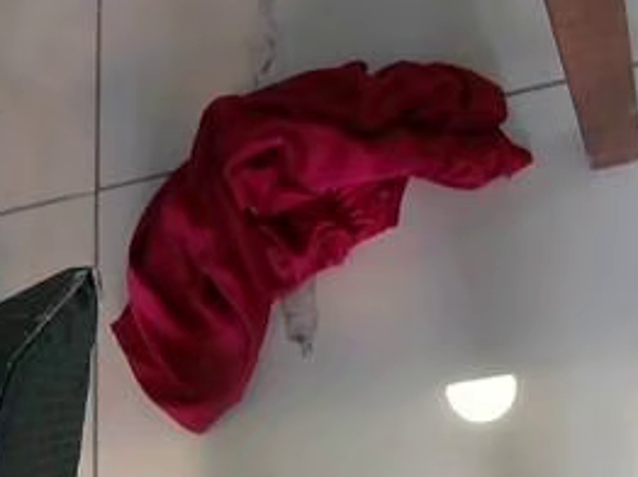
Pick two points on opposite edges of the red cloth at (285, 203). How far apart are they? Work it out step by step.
Real size ≈ 37.9 cm
Edge pixels: (119, 340), (452, 66)
Apparent size = √((452 − 119)² + (340 − 66)²) = 431 px
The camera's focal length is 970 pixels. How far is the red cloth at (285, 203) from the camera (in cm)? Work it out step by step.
Distance from the camera = focal length × real size ÷ apparent size = 970 × 37.9 ÷ 431 = 85.3 cm
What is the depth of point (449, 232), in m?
0.809
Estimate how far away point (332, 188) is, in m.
0.792
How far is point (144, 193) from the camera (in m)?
0.933
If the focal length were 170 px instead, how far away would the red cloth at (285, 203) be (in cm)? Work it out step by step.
Distance from the camera = focal length × real size ÷ apparent size = 170 × 37.9 ÷ 431 = 14.9 cm
